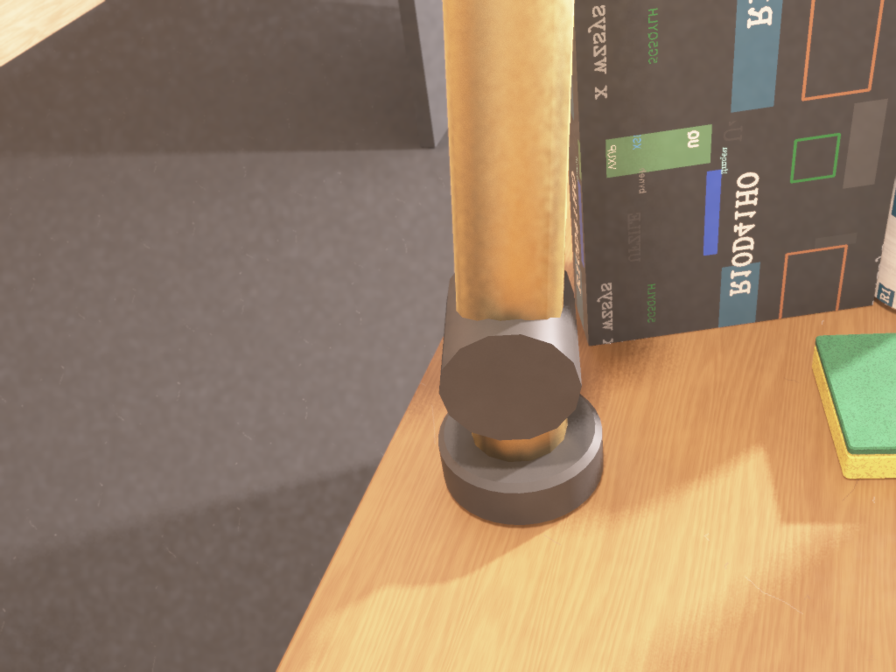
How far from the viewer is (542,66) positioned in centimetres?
44.2

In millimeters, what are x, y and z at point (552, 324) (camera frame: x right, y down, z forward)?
(55, -6, 531)

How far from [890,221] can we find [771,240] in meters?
0.080

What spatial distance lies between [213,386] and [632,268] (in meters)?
1.222

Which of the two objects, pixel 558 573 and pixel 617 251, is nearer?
pixel 558 573

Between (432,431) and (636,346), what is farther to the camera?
(636,346)

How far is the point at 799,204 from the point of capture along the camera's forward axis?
657 millimetres

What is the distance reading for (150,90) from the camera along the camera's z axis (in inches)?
111.59

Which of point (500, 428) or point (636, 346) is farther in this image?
point (636, 346)

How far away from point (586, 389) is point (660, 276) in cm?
9.1

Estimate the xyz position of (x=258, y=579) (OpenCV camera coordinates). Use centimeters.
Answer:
(-26.5, 34.2, 142.0)

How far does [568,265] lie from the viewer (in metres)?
0.798

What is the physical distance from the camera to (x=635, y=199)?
645 mm

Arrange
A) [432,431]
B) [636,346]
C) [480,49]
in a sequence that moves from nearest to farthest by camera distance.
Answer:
1. [480,49]
2. [432,431]
3. [636,346]

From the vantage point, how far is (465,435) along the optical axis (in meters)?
0.611

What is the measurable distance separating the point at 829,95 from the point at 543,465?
28.2cm

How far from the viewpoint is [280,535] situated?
1.481m

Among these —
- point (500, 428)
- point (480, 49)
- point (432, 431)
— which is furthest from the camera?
point (432, 431)

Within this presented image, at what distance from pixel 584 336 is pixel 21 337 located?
153.9 centimetres

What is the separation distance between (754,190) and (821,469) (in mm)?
180

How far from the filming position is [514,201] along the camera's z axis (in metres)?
0.480

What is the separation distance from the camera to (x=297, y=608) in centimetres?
137.3

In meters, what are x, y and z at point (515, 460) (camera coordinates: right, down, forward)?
(0.039, 0.072, 0.588)
